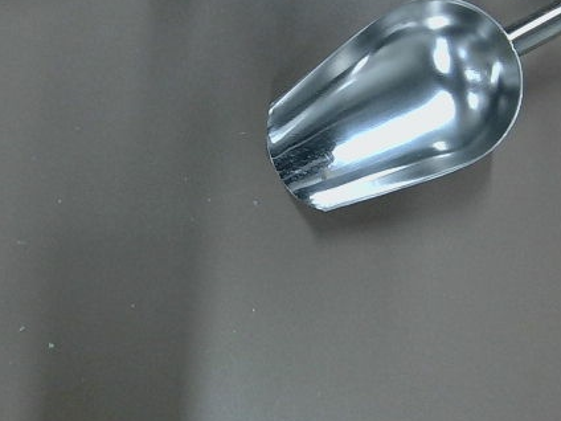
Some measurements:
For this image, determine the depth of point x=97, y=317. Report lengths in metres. ~0.362 m
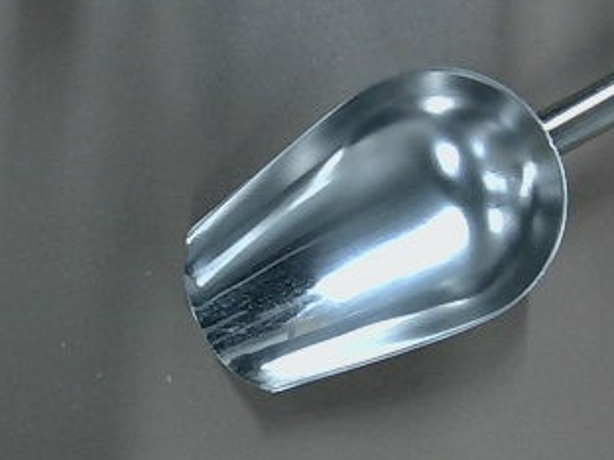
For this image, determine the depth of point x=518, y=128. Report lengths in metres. ~0.335 m
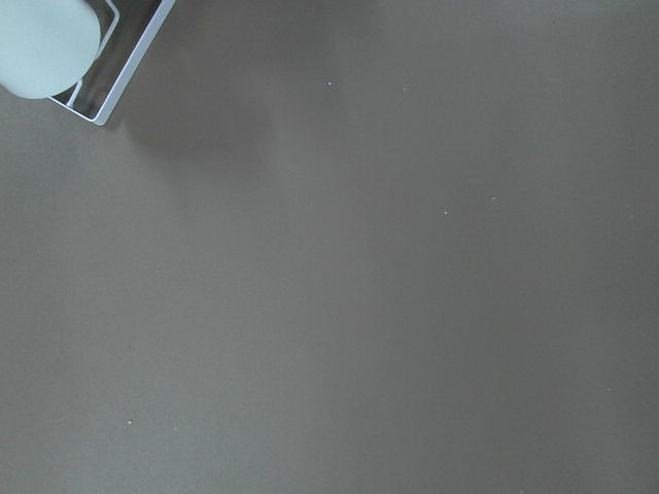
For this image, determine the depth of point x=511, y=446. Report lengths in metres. ~0.382 m
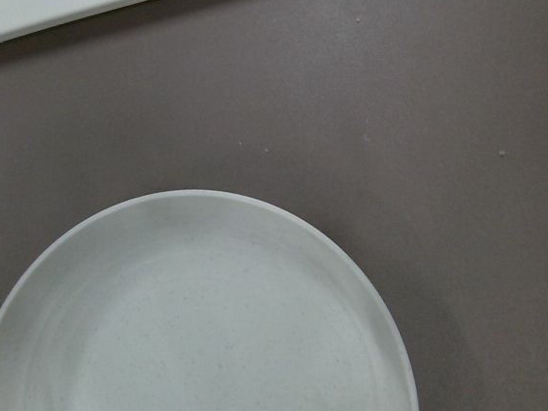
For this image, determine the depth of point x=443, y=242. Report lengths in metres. ~0.226 m
